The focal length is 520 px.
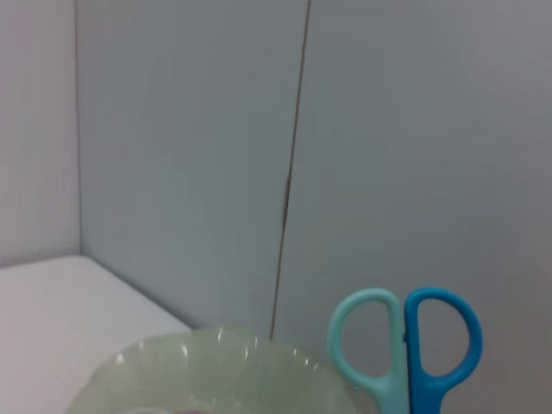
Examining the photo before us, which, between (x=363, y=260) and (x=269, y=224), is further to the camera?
(x=269, y=224)

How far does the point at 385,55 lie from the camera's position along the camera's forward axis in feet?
1.256

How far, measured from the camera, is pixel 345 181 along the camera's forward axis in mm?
427

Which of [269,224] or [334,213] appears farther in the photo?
[269,224]

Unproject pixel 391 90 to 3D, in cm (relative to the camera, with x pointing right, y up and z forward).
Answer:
(8.0, 8.6, 38.4)

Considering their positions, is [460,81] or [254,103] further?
[254,103]

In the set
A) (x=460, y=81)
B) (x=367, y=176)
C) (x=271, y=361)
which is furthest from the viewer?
(x=271, y=361)

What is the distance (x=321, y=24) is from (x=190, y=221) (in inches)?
10.76

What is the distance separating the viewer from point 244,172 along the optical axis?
51.2 centimetres

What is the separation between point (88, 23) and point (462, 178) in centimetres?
54.0

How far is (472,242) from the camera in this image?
36.0 cm

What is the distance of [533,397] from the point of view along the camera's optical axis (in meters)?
0.350

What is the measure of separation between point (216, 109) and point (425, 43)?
0.772ft

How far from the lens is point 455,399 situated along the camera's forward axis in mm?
389

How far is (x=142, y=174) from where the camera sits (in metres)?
0.648

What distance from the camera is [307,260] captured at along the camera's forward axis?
47.2 centimetres

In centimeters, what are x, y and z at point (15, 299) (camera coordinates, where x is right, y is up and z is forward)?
(-32.4, -11.2, 64.2)

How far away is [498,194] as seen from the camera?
1.125 feet

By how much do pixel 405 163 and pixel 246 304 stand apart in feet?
0.798

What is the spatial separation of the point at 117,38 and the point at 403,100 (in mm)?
405

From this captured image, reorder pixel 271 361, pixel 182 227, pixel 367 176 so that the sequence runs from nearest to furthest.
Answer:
1. pixel 367 176
2. pixel 271 361
3. pixel 182 227

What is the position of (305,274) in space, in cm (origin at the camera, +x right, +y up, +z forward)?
(2.2, -6.1, 47.5)

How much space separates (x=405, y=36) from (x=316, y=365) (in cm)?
28.6
